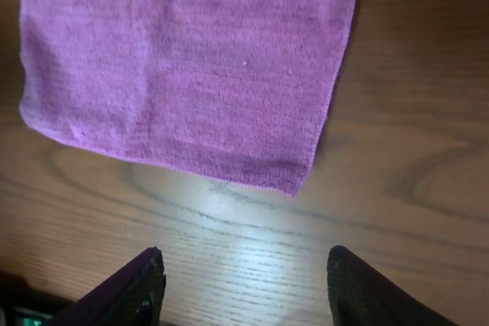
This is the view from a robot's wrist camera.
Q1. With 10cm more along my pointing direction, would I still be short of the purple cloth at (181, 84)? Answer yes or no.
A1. Yes.

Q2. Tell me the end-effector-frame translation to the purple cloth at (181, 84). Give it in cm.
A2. 5.0 to the left, then 2.9 up, then 17.2 forward

